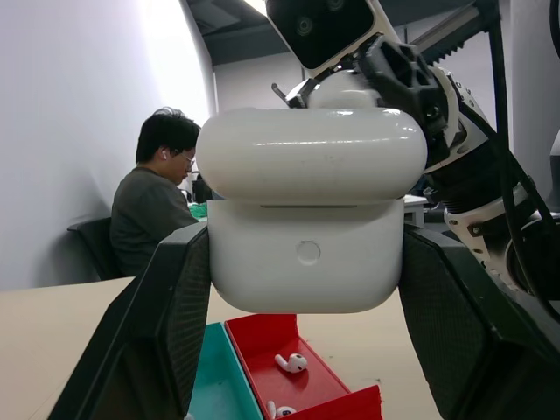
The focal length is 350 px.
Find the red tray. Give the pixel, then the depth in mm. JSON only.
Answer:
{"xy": [289, 362], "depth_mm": 293}

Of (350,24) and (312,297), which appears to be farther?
(350,24)

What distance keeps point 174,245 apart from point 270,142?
0.031 m

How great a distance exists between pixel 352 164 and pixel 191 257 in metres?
0.041

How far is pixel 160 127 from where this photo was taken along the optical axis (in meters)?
1.055

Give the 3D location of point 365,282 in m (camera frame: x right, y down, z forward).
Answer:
(0.021, 0.017, 0.085)

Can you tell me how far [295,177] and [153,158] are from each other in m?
1.068

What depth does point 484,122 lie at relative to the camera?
0.694 feet

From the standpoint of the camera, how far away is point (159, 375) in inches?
2.45

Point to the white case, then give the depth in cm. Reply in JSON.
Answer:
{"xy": [306, 211], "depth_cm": 8.6}

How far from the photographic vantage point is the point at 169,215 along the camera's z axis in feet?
3.097

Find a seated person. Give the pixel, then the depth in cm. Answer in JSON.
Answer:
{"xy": [153, 211], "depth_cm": 93.2}

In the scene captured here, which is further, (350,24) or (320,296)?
(350,24)

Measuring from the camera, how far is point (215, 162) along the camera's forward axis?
0.249 ft

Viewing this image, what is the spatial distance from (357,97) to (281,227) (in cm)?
6.2

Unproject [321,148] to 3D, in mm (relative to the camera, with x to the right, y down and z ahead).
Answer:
(9, -14, 74)

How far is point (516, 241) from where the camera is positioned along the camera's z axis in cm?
20.8

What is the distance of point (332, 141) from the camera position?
0.244 feet

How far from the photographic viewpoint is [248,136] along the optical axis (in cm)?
7.5
